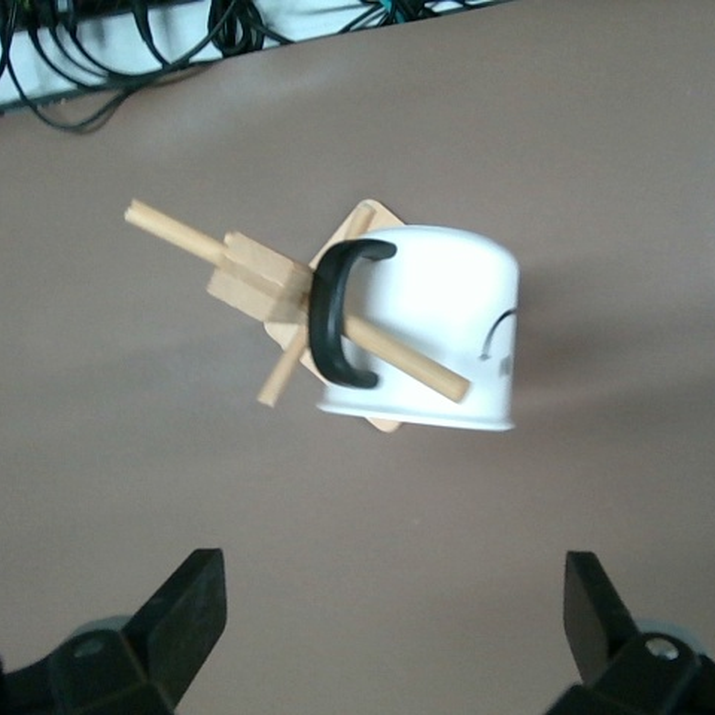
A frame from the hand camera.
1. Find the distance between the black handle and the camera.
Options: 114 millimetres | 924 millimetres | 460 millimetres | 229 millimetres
229 millimetres
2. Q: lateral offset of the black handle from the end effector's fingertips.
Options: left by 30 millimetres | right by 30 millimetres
left by 30 millimetres
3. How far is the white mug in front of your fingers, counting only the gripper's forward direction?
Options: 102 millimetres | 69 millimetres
102 millimetres
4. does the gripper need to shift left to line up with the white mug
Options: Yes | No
No
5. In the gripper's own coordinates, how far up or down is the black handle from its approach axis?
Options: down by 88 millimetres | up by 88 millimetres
up by 88 millimetres
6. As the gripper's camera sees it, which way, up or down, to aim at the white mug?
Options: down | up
up
